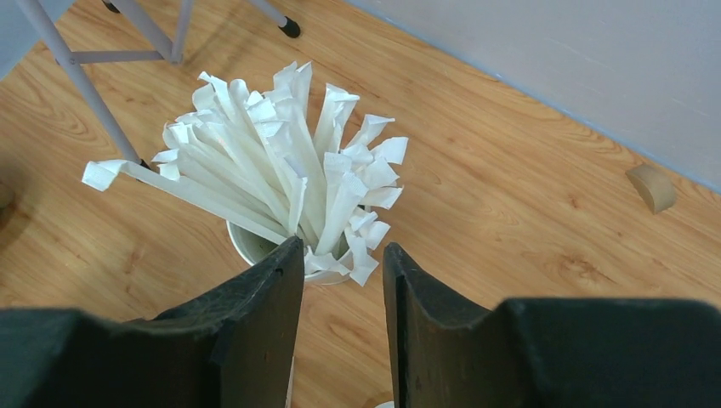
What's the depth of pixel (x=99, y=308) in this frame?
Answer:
about 41.0 centimeters
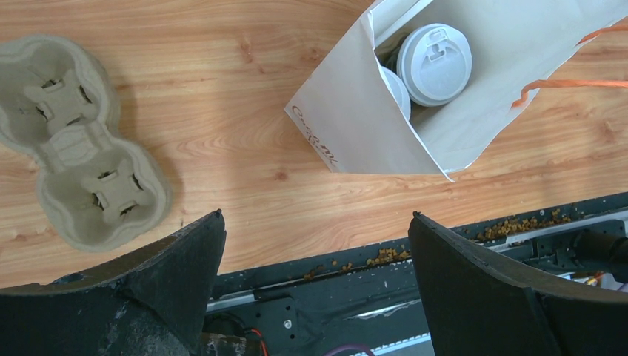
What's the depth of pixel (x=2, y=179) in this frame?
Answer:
about 35.5 centimeters
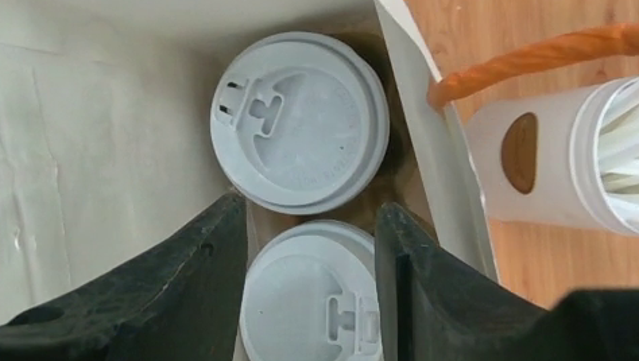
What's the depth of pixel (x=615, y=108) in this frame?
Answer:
about 35.6 centimeters
